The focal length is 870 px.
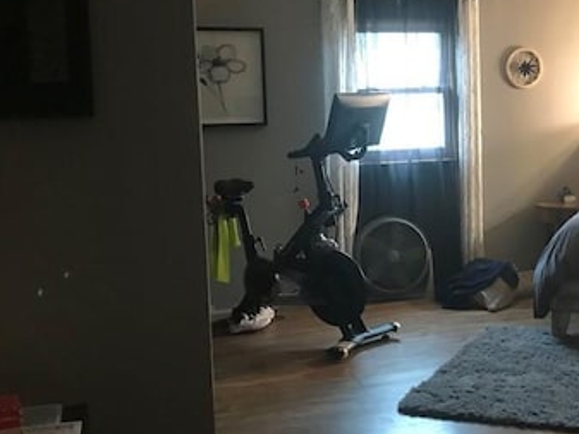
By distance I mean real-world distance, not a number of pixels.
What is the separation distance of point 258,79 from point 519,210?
2.11m

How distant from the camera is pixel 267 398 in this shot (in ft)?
13.1

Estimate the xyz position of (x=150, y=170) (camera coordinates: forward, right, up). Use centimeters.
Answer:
(220, -34, 12)

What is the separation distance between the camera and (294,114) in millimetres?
5726

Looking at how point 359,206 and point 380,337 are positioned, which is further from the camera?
point 359,206

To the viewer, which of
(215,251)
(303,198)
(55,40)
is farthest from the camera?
(303,198)

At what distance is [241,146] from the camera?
223 inches

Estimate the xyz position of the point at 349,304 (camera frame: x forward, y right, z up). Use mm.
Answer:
(4704, 328, -473)

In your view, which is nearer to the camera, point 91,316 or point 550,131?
point 91,316

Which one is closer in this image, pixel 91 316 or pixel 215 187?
pixel 91 316

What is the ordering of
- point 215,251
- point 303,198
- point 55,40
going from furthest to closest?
point 303,198, point 215,251, point 55,40

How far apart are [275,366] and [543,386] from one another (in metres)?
1.37

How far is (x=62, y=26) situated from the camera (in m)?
2.11

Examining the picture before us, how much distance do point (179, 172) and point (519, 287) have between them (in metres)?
4.04

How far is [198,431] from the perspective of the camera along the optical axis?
2.32m

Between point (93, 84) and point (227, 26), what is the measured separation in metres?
3.52

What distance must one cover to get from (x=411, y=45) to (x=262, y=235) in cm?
163

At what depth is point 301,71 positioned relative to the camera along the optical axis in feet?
18.7

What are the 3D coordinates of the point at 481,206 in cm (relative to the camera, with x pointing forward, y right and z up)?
(603, 136, 7)

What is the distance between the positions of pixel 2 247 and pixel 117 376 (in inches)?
16.8

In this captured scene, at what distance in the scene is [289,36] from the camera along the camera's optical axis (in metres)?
5.66

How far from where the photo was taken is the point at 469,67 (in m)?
5.82

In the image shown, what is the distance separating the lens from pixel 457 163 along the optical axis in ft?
19.4
